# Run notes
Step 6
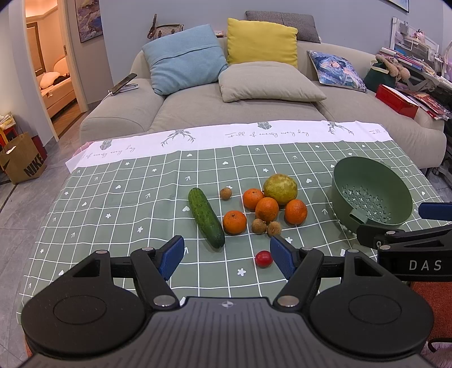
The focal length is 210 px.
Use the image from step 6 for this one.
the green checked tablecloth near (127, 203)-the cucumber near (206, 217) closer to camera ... The cucumber
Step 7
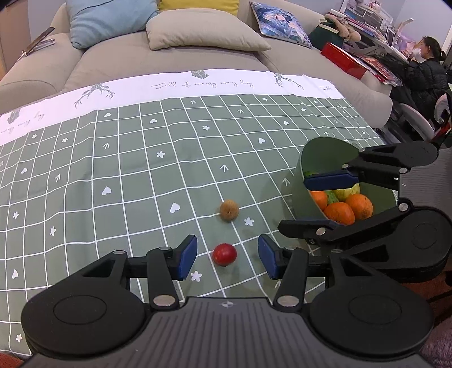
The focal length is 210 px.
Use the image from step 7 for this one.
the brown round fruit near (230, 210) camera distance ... 277 millimetres
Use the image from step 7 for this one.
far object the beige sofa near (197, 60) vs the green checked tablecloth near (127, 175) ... The beige sofa
